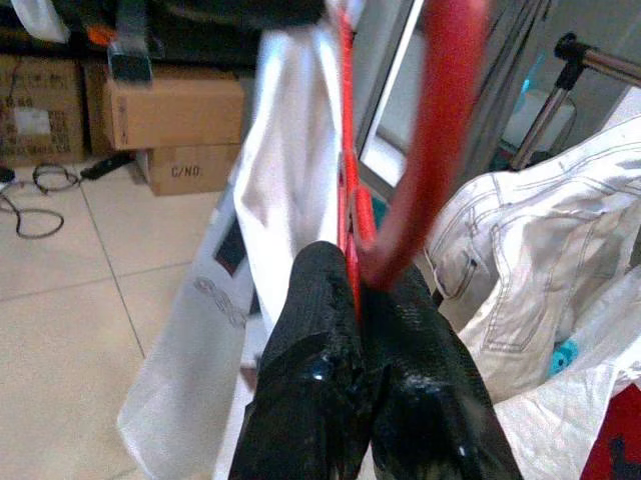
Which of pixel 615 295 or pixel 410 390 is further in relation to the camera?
pixel 615 295

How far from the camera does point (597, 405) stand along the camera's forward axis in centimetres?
27.5

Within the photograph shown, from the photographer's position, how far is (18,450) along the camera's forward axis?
0.80 metres

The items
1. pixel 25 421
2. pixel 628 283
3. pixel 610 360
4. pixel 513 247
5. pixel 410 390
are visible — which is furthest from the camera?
pixel 25 421

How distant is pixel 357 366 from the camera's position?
0.199ft

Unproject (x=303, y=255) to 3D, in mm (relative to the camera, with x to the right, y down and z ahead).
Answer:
(-3, 4, 82)

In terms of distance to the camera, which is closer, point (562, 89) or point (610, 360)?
point (610, 360)

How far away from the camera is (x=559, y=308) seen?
50.0cm

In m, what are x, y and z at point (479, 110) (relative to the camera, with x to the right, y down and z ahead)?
(0.527, -0.406, 1.315)

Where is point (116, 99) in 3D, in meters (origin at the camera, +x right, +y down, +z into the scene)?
(-0.655, -0.441, 1.317)

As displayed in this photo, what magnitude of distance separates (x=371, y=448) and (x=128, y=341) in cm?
111.6

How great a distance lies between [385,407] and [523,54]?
4.633 feet

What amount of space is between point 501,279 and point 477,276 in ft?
0.24

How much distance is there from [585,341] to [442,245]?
21.2cm

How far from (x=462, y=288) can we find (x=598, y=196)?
0.543ft

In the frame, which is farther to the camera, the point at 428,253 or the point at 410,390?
the point at 428,253

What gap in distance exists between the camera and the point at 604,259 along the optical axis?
524 mm

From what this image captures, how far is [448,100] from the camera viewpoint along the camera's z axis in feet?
0.19

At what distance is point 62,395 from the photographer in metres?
0.90

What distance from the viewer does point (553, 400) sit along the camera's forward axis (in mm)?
300

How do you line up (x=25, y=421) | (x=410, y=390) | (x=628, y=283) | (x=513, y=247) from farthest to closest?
(x=25, y=421) → (x=628, y=283) → (x=513, y=247) → (x=410, y=390)

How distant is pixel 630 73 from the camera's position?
1.487 feet

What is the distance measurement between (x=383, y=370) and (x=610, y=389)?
11.51 inches
